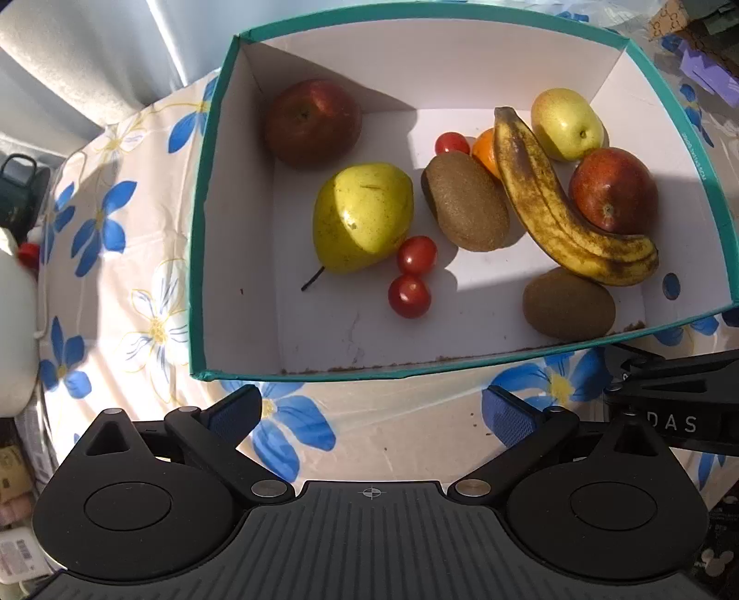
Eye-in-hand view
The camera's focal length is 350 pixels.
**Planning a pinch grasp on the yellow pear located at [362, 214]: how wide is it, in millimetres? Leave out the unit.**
58

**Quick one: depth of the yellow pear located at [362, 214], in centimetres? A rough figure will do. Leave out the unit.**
18

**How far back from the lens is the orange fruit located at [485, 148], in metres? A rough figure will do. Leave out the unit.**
0.21

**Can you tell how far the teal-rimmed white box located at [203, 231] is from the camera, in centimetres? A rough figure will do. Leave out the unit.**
14

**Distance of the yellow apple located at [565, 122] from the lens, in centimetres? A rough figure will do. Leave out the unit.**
19

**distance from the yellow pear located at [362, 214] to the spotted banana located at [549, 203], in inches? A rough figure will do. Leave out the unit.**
4

